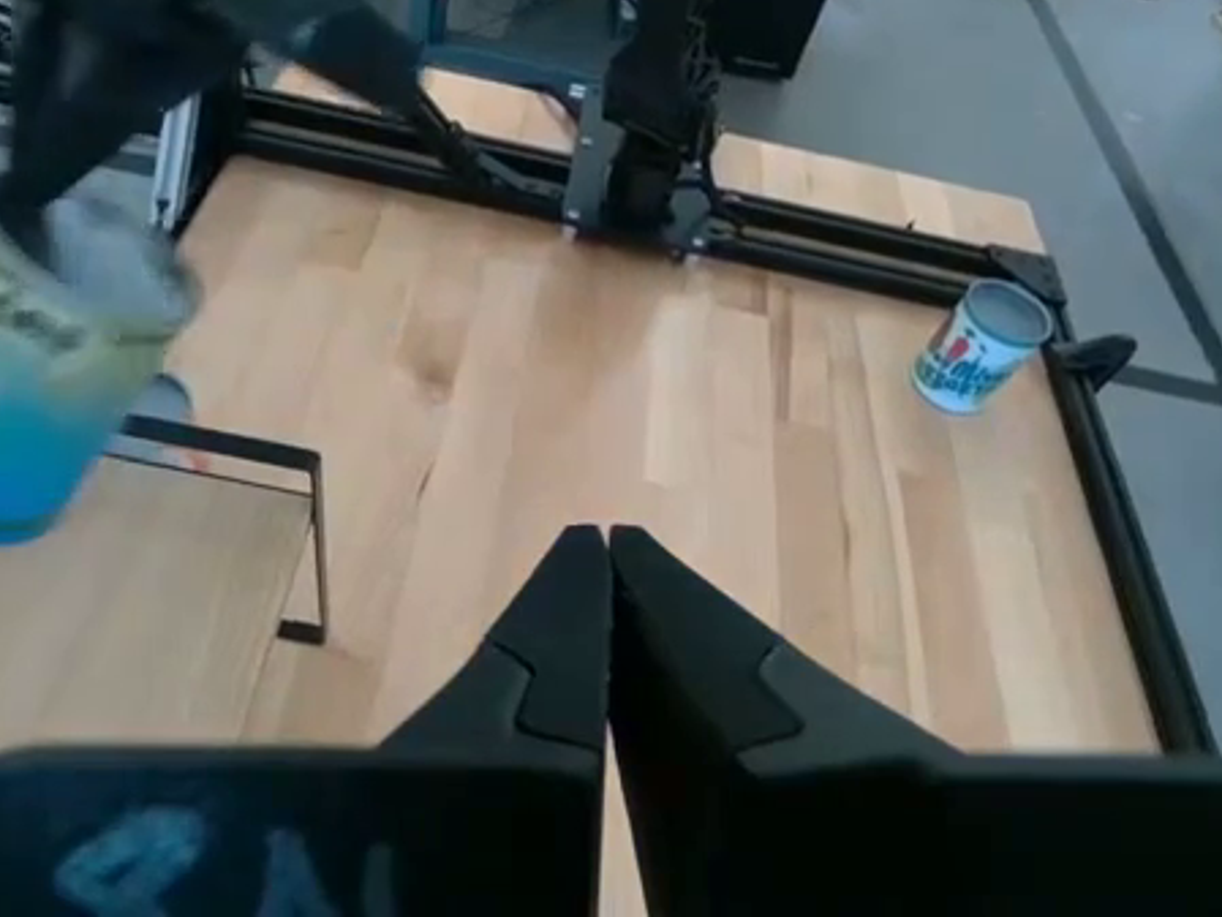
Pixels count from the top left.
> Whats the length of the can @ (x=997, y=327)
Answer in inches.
4.1
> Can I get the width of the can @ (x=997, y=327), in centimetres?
5.8
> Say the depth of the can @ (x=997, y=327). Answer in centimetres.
63.3
